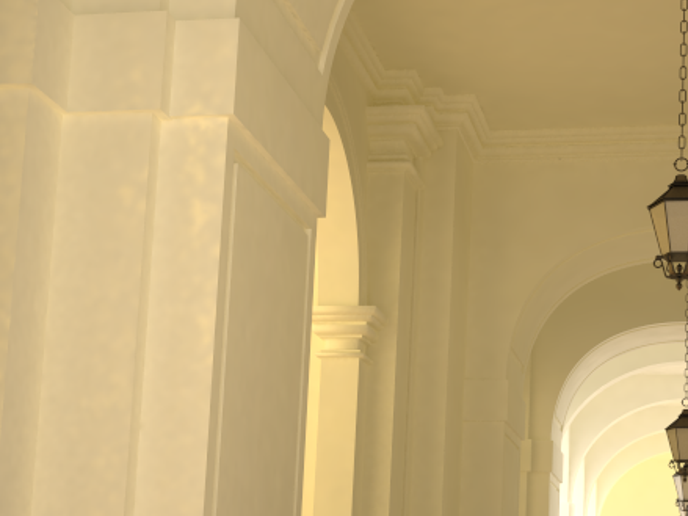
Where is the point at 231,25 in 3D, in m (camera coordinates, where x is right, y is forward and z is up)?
(-0.47, 6.02, 0.96)

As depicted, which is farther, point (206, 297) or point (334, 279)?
point (334, 279)

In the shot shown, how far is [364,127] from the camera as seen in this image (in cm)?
1292

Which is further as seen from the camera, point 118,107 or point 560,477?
point 560,477

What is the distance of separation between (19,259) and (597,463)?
2638 centimetres

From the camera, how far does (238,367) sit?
599 centimetres

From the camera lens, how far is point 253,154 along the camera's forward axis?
626cm

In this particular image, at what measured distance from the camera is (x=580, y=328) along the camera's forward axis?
18.5 meters

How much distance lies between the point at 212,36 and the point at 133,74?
0.37 meters

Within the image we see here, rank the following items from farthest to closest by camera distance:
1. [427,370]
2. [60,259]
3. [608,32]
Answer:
[427,370] > [608,32] > [60,259]

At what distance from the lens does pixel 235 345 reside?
19.6ft

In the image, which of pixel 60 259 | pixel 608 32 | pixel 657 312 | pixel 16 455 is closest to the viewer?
pixel 16 455

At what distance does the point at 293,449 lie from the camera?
675 cm

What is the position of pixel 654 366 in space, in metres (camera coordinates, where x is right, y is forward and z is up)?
(5.35, 23.42, -1.86)

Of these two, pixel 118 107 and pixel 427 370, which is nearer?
pixel 118 107

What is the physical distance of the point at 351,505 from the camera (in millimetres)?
11874

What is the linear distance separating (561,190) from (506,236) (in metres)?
0.73

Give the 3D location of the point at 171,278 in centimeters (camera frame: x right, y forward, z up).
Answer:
(-72, 583, -9)

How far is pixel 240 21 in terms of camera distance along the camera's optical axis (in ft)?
19.8

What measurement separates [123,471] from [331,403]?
21.9 ft

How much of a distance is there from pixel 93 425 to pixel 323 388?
6.66 metres

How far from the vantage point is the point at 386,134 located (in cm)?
1302

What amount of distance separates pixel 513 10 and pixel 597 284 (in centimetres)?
749
